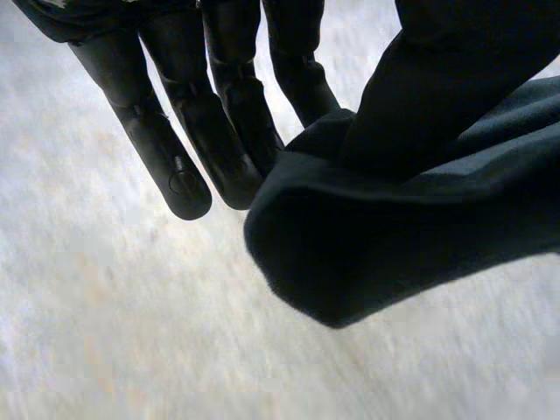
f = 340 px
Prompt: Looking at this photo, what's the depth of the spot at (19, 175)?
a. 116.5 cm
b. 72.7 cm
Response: b

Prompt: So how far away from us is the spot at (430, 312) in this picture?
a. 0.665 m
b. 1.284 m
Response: a

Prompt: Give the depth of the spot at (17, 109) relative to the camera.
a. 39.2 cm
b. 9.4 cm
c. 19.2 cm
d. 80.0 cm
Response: d

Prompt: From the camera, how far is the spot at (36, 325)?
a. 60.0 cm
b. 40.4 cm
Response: a

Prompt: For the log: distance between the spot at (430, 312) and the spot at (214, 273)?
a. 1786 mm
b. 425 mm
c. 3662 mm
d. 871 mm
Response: b

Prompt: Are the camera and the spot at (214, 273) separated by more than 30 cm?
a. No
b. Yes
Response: b

